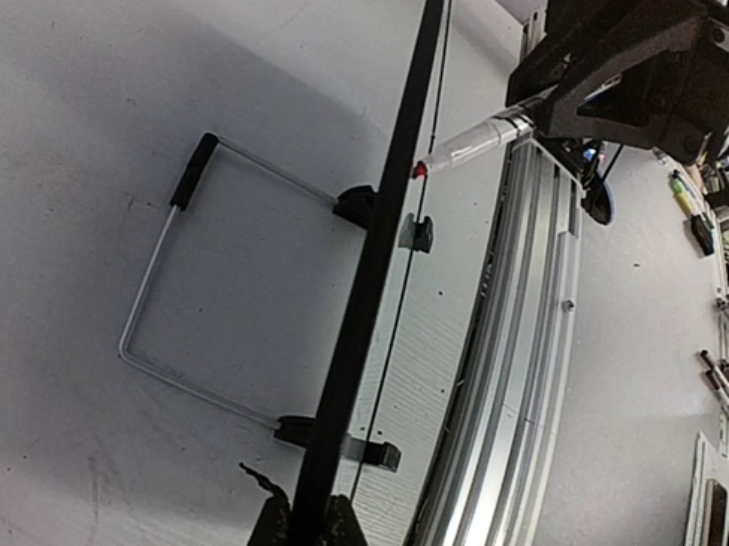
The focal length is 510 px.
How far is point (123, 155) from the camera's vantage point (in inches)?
10.79

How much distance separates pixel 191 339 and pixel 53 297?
0.261 feet

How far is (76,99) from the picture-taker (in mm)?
267

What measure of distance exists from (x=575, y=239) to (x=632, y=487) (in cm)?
26.3

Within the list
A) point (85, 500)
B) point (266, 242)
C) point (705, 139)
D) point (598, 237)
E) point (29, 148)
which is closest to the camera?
point (705, 139)

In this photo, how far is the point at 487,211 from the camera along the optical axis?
0.447 meters

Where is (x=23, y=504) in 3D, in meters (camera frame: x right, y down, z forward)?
(-0.161, 0.115, 0.188)

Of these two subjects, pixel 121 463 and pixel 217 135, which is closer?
pixel 121 463

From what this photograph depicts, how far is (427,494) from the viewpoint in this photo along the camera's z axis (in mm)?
321

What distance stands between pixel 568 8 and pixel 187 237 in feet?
0.756

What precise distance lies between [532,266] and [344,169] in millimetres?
195

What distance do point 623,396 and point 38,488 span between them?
510 millimetres

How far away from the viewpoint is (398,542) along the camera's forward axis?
0.295 m

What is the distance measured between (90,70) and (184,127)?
0.076 m

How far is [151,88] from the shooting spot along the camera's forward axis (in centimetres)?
29.8

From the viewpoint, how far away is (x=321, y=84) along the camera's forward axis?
0.383 meters

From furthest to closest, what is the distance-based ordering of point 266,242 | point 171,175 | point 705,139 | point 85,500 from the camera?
point 266,242
point 171,175
point 85,500
point 705,139

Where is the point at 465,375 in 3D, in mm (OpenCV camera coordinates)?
(76, 76, 370)

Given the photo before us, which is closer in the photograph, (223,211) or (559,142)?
(223,211)

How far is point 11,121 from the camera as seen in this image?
239mm

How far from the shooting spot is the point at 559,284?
0.448 metres

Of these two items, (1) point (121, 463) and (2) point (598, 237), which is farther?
(2) point (598, 237)

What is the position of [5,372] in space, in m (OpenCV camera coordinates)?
(-0.175, 0.051, 0.204)
